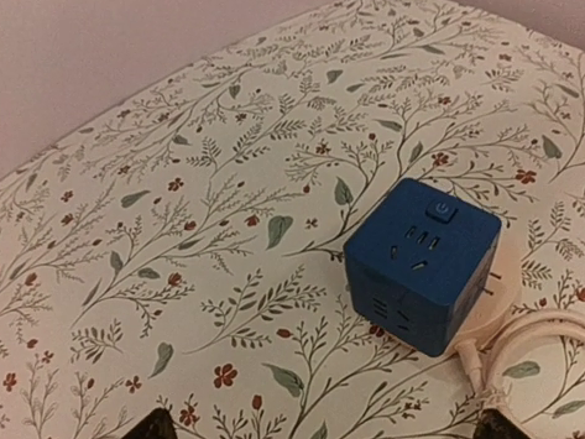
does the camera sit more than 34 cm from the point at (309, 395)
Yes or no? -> no
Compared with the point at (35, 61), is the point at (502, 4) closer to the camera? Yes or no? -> no
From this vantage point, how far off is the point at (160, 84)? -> 54.4 cm
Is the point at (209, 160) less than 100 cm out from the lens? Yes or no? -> yes
